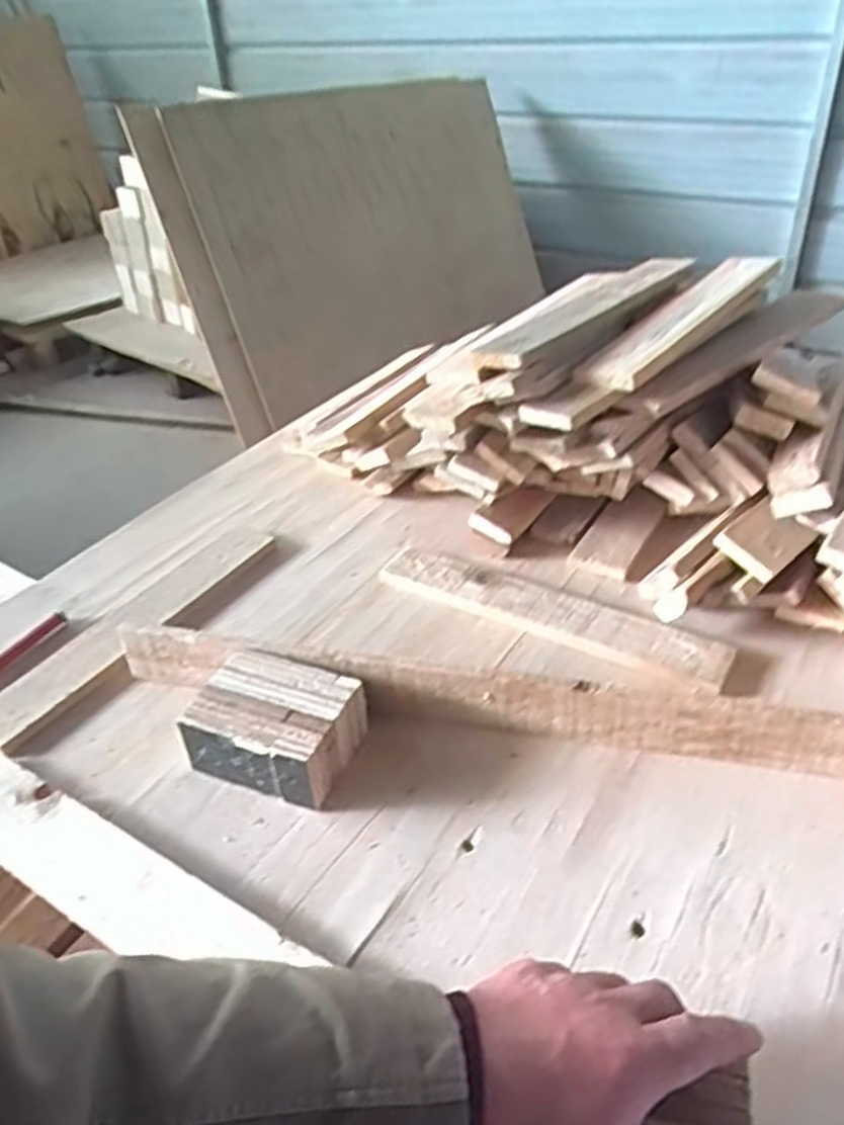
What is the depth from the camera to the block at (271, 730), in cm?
65.5
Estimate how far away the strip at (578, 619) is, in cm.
80.2
